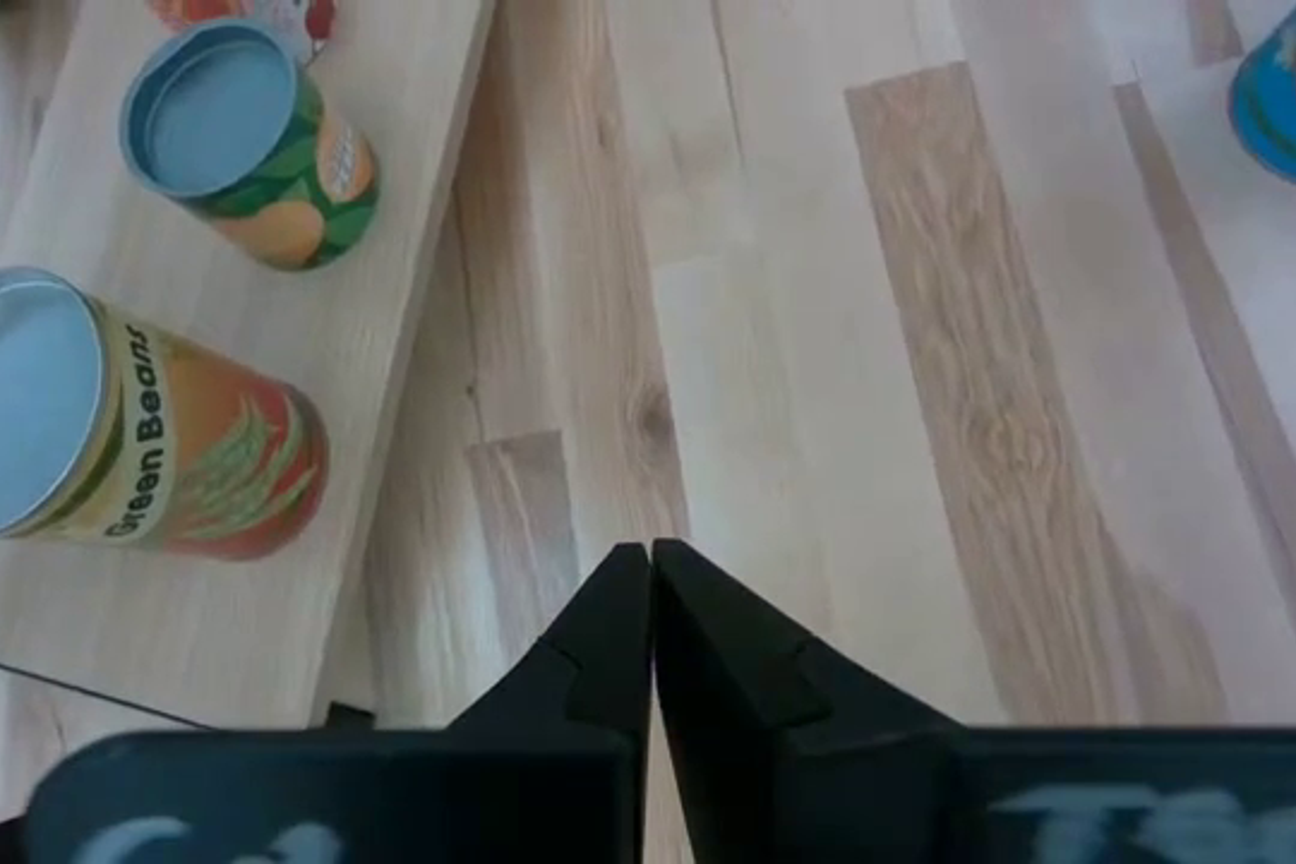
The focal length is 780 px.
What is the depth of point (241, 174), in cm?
23.3
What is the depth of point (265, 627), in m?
0.264
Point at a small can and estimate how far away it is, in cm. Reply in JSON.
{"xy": [78, 430], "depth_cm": 17.9}
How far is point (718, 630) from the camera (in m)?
0.076
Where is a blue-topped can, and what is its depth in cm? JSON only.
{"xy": [1282, 85], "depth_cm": 25.4}
